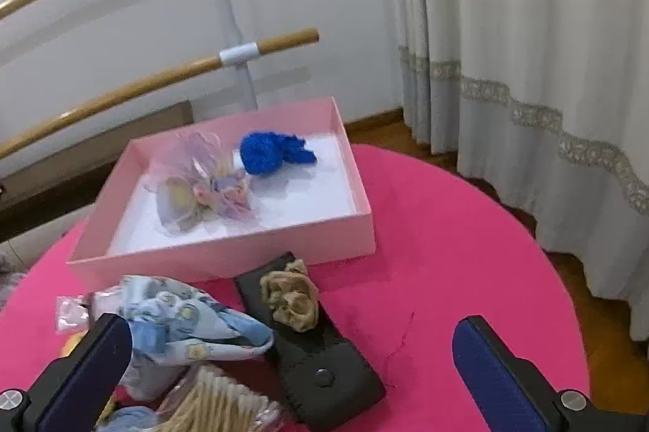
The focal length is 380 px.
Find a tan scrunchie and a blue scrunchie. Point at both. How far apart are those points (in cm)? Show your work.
Tan scrunchie: at (290, 297), depth ≈ 24.4 cm
Blue scrunchie: at (269, 151), depth ≈ 41.2 cm
Offset in the image plane ≈ 12.2 cm
Depth offset = 41.2 − 24.4 = 16.8 cm
Distance = √(offset in the image plane² + depth offset²) = √(12.2² + 16.8²) = 20.8 cm
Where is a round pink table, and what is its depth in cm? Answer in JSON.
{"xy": [450, 431], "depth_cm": 19.1}
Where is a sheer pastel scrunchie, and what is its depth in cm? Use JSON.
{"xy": [200, 188], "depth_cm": 39.5}
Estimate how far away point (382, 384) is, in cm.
21.0
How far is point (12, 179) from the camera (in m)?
1.35
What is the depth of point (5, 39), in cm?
112.6
